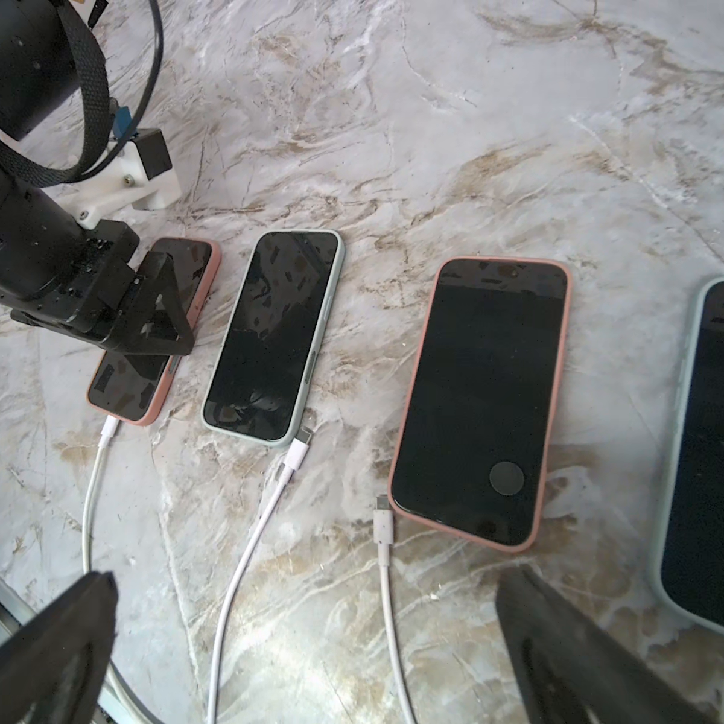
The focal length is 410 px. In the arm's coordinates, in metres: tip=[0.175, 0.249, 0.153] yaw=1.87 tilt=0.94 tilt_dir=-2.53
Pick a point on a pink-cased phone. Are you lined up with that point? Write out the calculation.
Pink-cased phone: at (511, 549)
Spot straight below the gripper: (416, 571)
Offset right in the image ≈ 0.047 m
Offset up in the image ≈ 0.011 m
Image right, in the arm's axes = (cos(yaw), sin(yaw)) = (cos(1.87), sin(1.87)) = (-0.295, 0.956)
Image up, in the arm's axes = (-sin(yaw), cos(yaw)) = (-0.956, -0.295)
Move = offset right × image right + offset up × image up = 0.047 × (-0.295, 0.956) + 0.011 × (-0.956, -0.295) = (-0.024, 0.042) m
Target = tip + move = (0.175, 0.249) + (-0.024, 0.042) = (0.151, 0.291) m
Distance to move = √((-0.024)² + 0.042²) = 0.048 m
Lined up (within 0.02 m)? 0.048 ≥ 0.02, so no
